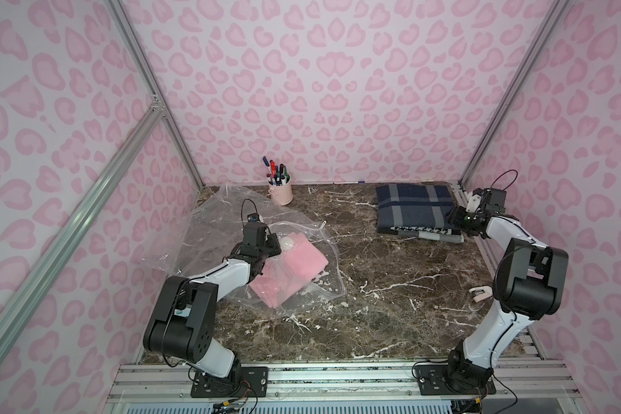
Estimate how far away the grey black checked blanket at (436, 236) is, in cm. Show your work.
Actual size: about 20.2 cm
Edge pixels: (407, 235), (464, 238)
Size in the image = sqrt((464 - 407)^2 + (238 - 235)^2) = 57 px
Focal length: about 280 px
Depth = focal length * actual size / size in the image = 280 * 20.2 / 57 = 99.2 cm
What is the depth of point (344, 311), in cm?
87.5
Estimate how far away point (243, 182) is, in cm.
127.3
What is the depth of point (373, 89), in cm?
95.3
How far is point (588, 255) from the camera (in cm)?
72.5
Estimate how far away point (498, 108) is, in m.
0.99
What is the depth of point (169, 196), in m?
1.04
